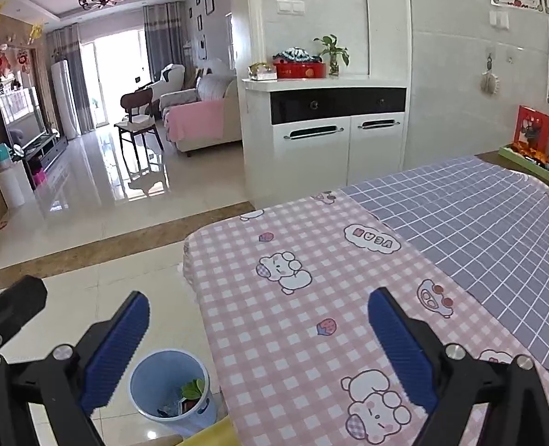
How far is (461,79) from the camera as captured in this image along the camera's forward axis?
1055mm

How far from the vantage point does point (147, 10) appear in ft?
13.297

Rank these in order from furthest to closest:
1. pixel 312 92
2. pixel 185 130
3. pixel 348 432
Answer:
pixel 185 130 → pixel 312 92 → pixel 348 432

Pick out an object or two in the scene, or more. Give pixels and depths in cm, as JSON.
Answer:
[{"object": "checked worktop", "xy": [301, 321], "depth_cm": 31.6}]

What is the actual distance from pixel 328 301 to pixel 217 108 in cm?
268.8

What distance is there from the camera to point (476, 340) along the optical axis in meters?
0.257

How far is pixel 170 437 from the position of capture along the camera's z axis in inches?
14.39

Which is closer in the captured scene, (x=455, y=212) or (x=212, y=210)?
(x=455, y=212)

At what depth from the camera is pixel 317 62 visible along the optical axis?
1176 mm

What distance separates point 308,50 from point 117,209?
1764 millimetres

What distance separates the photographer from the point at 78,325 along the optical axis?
104.2 centimetres

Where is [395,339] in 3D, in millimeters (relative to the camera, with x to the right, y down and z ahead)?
(44, 42, 91)

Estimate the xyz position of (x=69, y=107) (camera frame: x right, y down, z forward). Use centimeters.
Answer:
(-387.9, -219.2, 403.9)

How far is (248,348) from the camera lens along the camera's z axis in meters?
0.287

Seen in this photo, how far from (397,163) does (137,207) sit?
1842 mm

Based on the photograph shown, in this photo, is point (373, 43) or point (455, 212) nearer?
point (455, 212)

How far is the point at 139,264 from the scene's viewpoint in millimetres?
1431

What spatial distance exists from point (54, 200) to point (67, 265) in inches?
51.04
